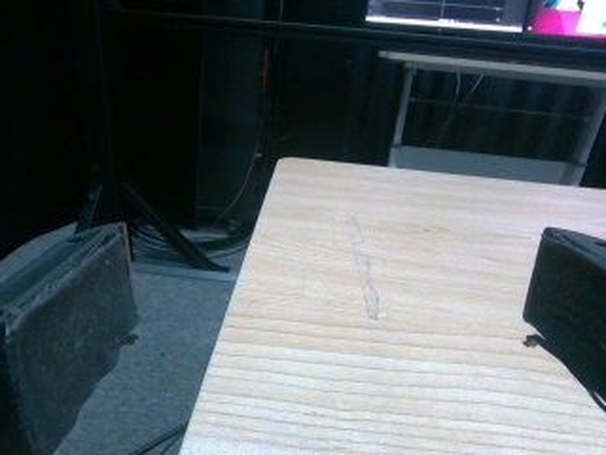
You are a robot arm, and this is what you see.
[request] How long would a straight line from point 552,97 to point 237,146 be?
A) 2.2 m
B) 1.0 m
C) 3.3 m
D) 1.5 m
[reply] B) 1.0 m
[request] depth of point 220,163
A) 1.3 m
B) 0.6 m
[reply] A) 1.3 m
[request] How far does point 228,48 lie from the point of view of this shot?
A) 0.8 m
B) 1.2 m
C) 1.8 m
D) 0.5 m
[reply] B) 1.2 m
